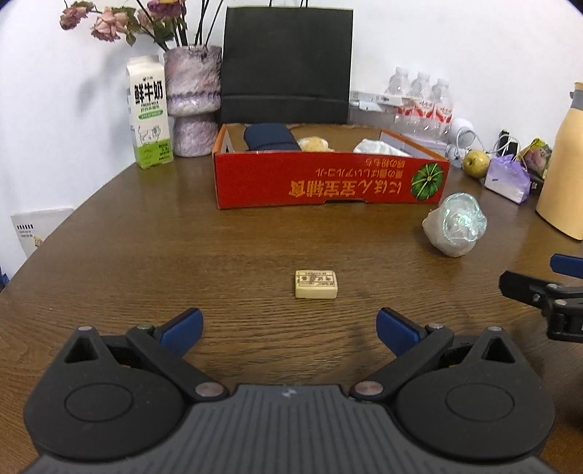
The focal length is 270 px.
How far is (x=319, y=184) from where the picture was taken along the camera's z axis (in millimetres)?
325

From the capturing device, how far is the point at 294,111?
499 millimetres

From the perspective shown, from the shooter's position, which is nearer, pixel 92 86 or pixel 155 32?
pixel 155 32

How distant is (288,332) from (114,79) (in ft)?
2.434

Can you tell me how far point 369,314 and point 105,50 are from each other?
32.32 inches

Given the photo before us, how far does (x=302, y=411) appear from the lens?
0.052 metres

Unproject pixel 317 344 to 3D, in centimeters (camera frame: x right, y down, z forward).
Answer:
(1.8, 6.7, 17.0)

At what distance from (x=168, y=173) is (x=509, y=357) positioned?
0.510 meters

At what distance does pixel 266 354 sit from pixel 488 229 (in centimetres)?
35.2

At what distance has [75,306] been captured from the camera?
0.583ft

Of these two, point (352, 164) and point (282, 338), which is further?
point (352, 164)

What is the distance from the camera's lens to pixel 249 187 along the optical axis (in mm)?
313

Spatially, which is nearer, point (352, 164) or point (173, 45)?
point (352, 164)

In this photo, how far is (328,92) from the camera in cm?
47.9

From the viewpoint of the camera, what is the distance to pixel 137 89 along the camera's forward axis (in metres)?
0.396

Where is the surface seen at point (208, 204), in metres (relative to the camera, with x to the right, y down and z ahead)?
(-0.105, -0.050, 0.341)

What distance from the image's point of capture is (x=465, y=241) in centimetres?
22.5
